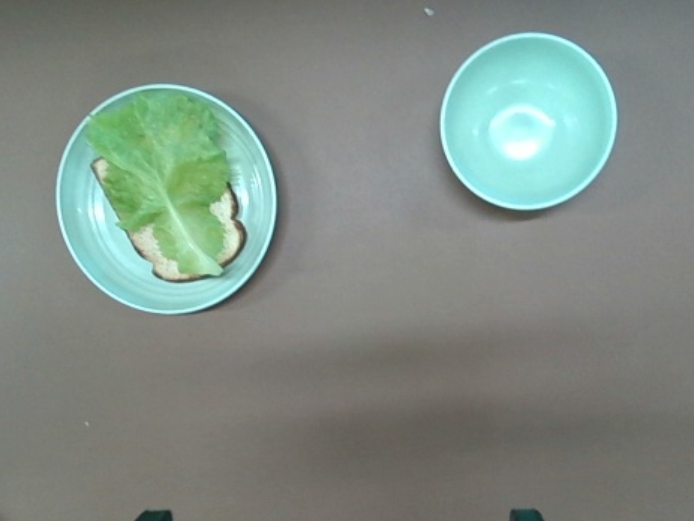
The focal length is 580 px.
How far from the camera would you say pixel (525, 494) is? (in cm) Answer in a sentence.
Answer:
From the viewpoint of this photo, pixel (525, 494) is 50.8cm away.
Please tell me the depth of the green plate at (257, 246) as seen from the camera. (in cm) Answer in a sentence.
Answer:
From the lens, the green plate at (257, 246) is about 52.4cm away.
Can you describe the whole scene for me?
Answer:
A pale green plate holding a slice of bread topped with a lettuce leaf sits on the left of a plain brownish surface. An empty bowl of a similar color is at the upper right. Two dark tips poke in at the bottom edge, probably the gripper's fingers.
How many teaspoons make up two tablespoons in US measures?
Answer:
Two US tablespoons equal six teaspoons.
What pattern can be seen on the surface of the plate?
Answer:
The plate has faint circular rings running around it.
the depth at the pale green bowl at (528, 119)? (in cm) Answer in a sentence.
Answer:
As far as I can tell, the pale green bowl at (528, 119) is 49.0cm from the camera.
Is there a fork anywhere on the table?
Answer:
No, there isn't one.
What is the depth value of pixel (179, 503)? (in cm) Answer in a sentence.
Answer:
Relative to the camera, pixel (179, 503) sits at a depth of 55.3cm.
